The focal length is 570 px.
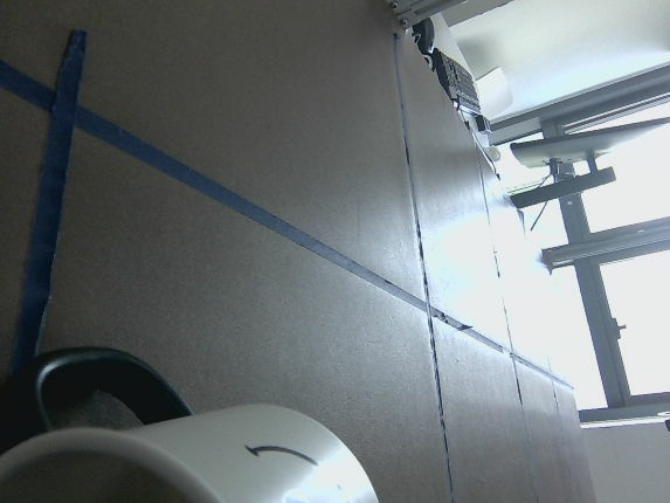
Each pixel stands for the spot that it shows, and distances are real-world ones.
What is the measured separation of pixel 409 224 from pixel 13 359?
41.1 centimetres

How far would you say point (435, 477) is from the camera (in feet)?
1.568

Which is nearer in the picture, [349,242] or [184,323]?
[184,323]

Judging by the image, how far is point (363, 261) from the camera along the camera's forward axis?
17.42 inches

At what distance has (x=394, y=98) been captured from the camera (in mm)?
612

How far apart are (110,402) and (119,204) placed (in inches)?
3.21

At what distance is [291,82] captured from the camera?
40.6cm

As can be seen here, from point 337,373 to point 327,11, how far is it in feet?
1.042

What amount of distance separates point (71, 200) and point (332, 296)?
0.193 m

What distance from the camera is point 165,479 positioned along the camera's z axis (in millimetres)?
151

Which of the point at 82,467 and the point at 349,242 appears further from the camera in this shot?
the point at 349,242

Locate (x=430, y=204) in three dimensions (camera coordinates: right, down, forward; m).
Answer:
(0.108, -0.054, 0.640)

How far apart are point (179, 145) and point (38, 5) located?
3.19 inches

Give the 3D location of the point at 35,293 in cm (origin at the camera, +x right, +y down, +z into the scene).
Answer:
(-10.4, 1.4, 20.9)

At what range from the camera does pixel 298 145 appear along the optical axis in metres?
0.392

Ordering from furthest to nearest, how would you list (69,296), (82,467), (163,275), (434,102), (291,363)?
(434,102), (291,363), (163,275), (69,296), (82,467)

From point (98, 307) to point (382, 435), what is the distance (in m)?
0.243

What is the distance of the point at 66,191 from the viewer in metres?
0.229

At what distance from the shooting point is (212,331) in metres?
0.280

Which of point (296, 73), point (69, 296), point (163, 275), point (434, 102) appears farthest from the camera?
point (434, 102)

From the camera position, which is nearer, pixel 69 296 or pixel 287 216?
pixel 69 296

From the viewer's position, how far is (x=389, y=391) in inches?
17.03

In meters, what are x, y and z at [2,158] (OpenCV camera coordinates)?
(-0.117, -0.033, 0.212)
